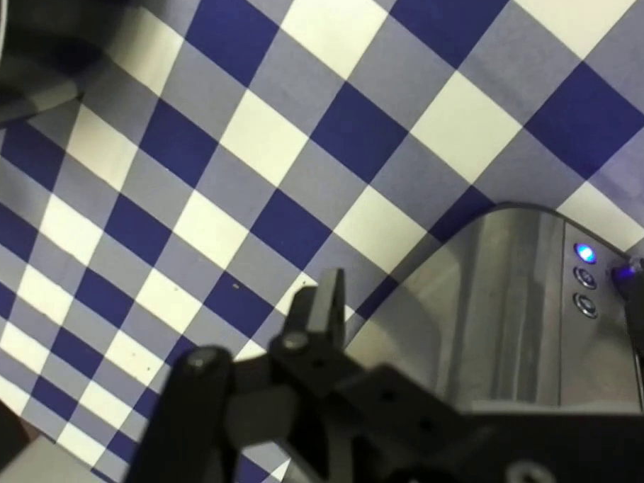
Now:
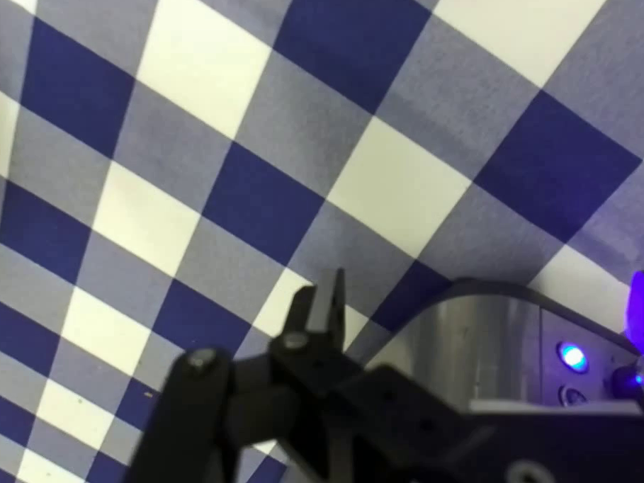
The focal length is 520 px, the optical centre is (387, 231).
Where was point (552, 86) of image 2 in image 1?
[591, 58]
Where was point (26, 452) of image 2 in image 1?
[118, 333]
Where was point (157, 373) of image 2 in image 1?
[247, 268]
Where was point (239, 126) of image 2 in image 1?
[353, 70]
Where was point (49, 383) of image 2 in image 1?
[152, 272]
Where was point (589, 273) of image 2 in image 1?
[601, 204]
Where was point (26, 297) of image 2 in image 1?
[151, 196]
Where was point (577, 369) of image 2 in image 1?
[588, 261]
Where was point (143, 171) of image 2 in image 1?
[270, 99]
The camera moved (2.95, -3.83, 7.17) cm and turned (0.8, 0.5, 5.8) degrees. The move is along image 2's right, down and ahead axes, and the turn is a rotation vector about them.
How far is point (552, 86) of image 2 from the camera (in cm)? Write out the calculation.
Same point in image 1: (591, 58)
Lens distortion: small
Corrected for the turn = (591, 58) rotated by (-0.8, -0.5, -5.8) degrees = (567, 47)
Parallax in y = 47 - 86 = -39 px
Pixels from centre = 47 - 231 = -184 px
Depth = (focal length · move down - pixels from centre · move ahead) / parallax = (520 · (-3.83) - (-184) · 7.17) / (-39) = (-1991.6 - (-1319.28)) / (-39) = -672.32 / (-39) = 17.2 cm
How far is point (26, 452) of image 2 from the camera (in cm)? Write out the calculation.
Same point in image 1: (118, 333)
Lens distortion: small
Corrected for the turn = (118, 333) rotated by (-0.8, -0.5, -5.8) degrees = (124, 368)
Parallax in x = 124 - 26 = 98 px
Pixels from centre = 124 - 387 = -263 px
Depth = (focal length · move right - pixels from centre · move ahead) / parallax = (520 · 2.95 - (-263) · 7.17) / 98 = (1534 - (-1885.71)) / 98 = 3419.71 / 98 = 34.9 cm
